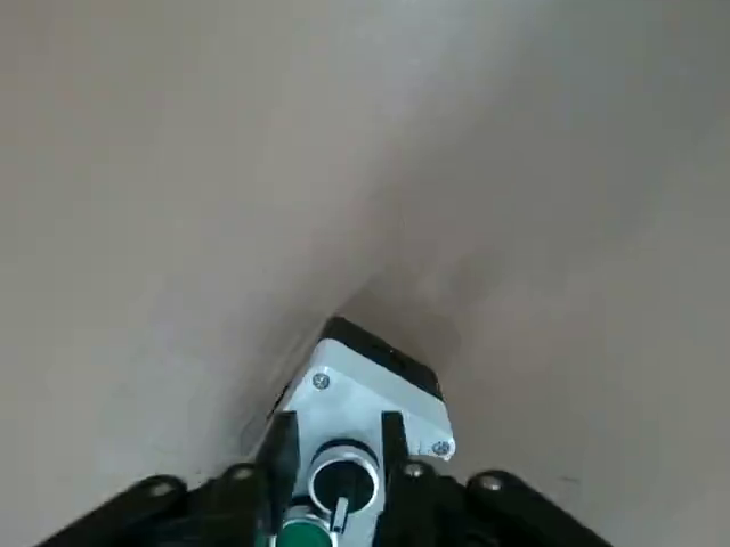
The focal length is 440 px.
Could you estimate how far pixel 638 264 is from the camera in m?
0.23

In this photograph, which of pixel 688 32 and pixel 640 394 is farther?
pixel 640 394

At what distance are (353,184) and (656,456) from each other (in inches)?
9.18

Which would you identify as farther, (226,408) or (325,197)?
(226,408)

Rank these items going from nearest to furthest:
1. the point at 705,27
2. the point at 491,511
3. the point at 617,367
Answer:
the point at 491,511 < the point at 705,27 < the point at 617,367

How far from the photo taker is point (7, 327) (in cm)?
24.7

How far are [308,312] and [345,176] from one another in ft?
0.25

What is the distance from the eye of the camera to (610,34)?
0.21 meters

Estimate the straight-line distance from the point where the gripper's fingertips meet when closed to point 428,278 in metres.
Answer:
0.10

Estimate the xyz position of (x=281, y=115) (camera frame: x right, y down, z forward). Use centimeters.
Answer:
(-4.2, -7.9, 21.8)

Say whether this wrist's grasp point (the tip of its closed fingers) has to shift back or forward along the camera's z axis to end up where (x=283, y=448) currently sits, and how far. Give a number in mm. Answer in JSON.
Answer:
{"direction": "back", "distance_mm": 29}

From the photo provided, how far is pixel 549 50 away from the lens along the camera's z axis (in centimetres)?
20.8

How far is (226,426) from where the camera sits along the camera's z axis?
0.842ft

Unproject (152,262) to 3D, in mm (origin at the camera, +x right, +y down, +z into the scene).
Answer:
(-115, -7, 236)

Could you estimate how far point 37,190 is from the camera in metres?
0.23

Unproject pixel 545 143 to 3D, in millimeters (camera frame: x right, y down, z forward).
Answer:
(89, -66, 218)

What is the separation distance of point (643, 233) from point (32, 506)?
39.0 centimetres

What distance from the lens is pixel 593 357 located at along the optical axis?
0.792 feet

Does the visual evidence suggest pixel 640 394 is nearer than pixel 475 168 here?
No

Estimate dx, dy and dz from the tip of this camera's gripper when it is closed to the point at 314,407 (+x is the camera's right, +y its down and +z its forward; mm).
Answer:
(-12, -2, 22)

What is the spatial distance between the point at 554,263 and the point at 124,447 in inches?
10.55

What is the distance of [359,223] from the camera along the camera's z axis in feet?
0.75

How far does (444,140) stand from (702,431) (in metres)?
0.22

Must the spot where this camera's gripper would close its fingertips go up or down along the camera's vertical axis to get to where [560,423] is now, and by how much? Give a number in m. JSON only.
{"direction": "down", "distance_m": 0.030}

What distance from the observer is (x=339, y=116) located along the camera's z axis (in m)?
0.22

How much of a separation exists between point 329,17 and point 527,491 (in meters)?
0.21

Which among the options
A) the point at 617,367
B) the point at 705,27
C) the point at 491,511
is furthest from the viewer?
the point at 617,367
